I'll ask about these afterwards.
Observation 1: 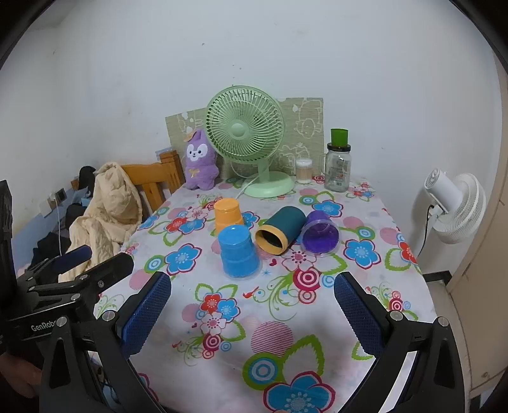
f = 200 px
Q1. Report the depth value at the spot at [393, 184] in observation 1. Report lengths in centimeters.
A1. 62.6

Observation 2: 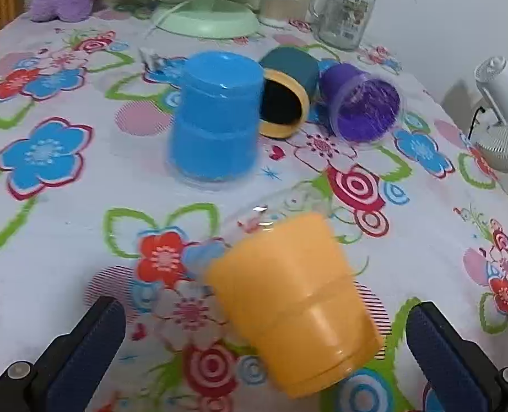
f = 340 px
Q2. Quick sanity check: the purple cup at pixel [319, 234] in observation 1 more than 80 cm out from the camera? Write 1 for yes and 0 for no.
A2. 0

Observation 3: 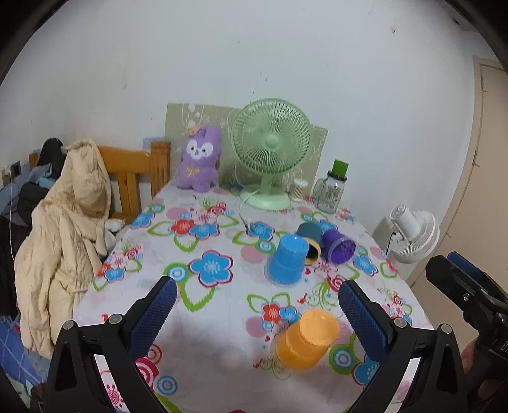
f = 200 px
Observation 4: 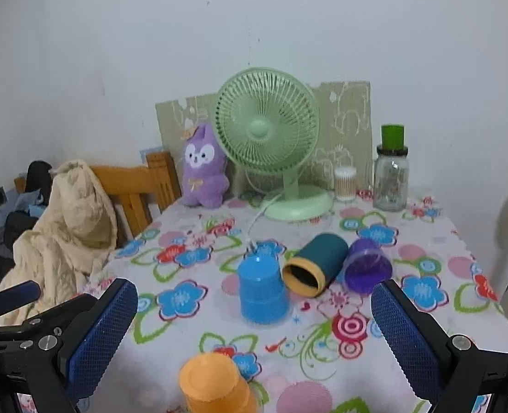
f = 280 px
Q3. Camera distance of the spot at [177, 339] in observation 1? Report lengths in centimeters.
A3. 23.9

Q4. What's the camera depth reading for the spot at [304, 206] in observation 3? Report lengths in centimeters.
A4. 67.6

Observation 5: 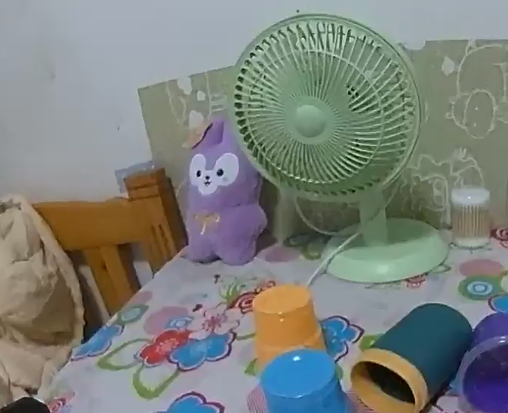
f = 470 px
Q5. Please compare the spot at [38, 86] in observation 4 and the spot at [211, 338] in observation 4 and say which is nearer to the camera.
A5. spot at [211, 338] in observation 4

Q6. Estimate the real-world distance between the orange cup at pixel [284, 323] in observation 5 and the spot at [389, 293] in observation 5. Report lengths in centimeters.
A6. 19.5

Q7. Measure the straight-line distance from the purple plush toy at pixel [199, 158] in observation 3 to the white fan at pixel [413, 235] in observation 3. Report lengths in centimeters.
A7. 94.8

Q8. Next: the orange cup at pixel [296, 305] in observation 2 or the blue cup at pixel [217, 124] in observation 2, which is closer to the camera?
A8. orange cup

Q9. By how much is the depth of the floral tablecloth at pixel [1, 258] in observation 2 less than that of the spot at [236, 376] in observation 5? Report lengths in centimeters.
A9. 27.9

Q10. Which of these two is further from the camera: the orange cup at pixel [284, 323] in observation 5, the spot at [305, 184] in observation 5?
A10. spot at [305, 184] in observation 5

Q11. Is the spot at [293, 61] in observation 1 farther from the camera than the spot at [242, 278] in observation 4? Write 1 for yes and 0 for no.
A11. 1

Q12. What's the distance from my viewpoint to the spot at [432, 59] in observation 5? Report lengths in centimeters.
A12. 61.7

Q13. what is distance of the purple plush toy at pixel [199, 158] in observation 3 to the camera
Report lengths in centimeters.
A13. 58.1

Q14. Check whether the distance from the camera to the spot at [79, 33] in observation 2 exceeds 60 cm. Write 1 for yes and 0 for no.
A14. 0

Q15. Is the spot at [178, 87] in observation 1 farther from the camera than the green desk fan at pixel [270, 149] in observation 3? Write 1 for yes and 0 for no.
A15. 1

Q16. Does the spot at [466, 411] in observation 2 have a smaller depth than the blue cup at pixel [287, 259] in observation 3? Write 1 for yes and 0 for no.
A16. 1

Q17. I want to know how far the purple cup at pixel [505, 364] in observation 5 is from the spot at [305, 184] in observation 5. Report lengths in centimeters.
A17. 30.1

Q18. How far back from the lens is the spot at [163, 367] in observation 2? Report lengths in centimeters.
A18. 15.3

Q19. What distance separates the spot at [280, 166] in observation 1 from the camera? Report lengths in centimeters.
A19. 69.9

